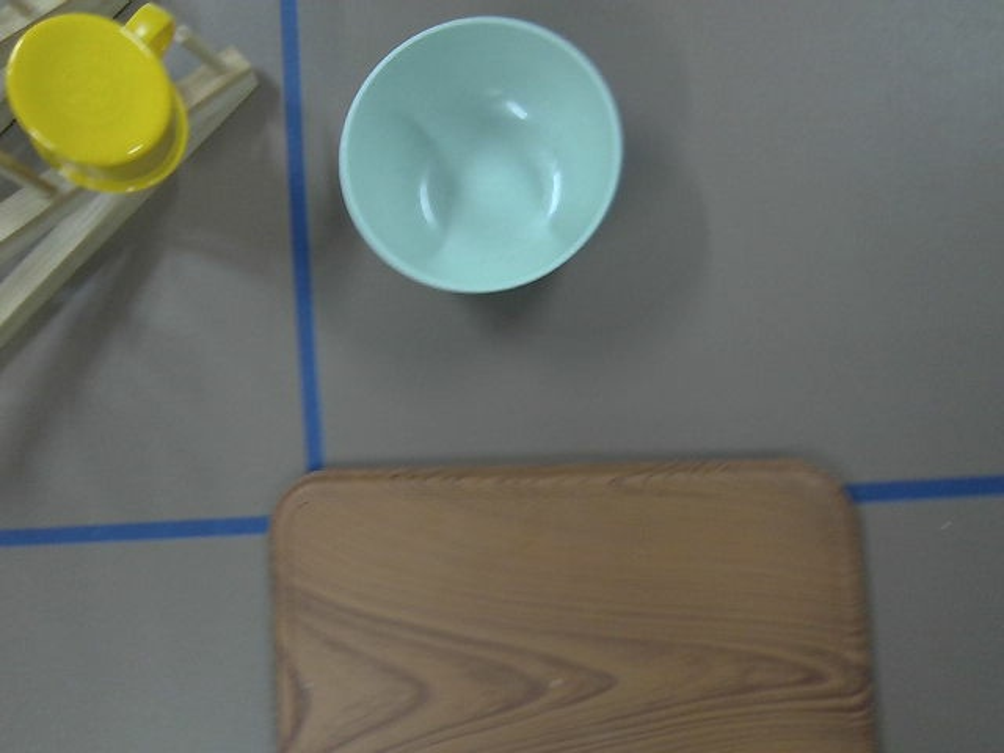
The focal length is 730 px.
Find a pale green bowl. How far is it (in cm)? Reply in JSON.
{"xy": [479, 168], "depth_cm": 39.7}
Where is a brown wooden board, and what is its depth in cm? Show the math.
Position in the image: (667, 604)
Opposite edges: (276, 617), (865, 605)
Apparent span = sqrt((865 - 276)^2 + (617 - 605)^2) = 589 px
Actual span: about 30.1 cm
Depth = focal length * actual span / apparent span = 730 * 30.1 / 589 = 37.3 cm
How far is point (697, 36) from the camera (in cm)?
39.4
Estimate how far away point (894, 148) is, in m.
0.375
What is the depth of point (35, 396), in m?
0.431
